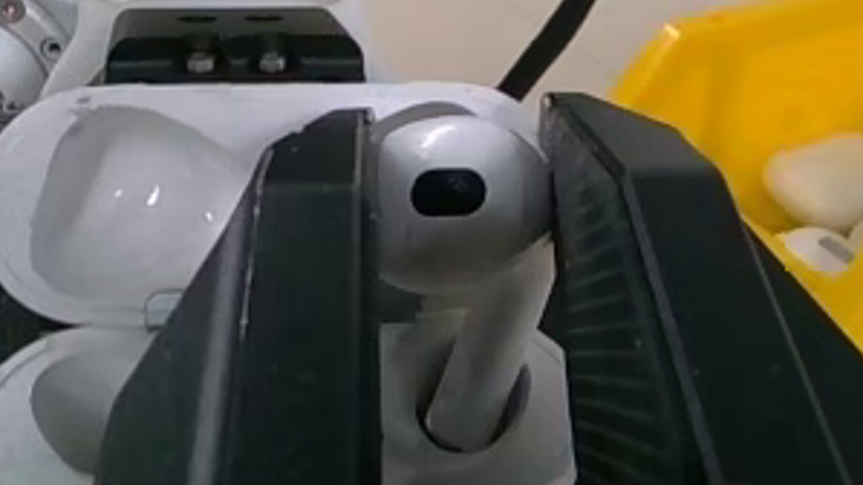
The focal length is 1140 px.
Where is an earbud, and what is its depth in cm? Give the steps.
Pixel: (463, 186)
Opposite edges: (464, 114), (464, 290)
Size in the image = 290 - 114 = 176 px
Real size ≈ 1.4 cm
Depth = focal length · real size / size in the image = 1140 · 1.4 / 176 = 9.1 cm
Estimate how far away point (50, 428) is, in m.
0.095
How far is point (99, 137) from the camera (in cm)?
11.9
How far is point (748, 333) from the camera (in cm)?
6.6
